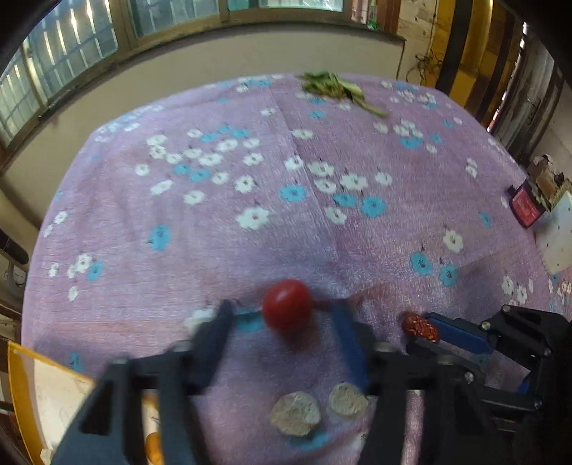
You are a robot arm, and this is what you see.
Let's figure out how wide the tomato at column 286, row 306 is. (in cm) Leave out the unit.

2.9

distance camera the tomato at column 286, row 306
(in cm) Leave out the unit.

11.8

